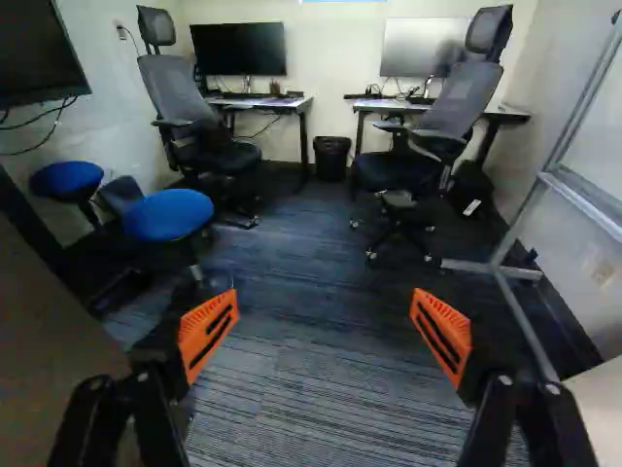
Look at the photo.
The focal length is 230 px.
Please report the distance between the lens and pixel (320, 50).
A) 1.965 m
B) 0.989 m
A
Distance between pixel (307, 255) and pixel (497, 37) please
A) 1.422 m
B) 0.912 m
A
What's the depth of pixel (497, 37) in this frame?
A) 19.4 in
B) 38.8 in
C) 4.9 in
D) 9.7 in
B
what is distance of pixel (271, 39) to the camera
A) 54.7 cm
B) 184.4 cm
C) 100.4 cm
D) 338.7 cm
B
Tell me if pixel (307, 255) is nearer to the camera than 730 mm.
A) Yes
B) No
B
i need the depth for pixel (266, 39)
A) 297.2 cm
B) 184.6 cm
B
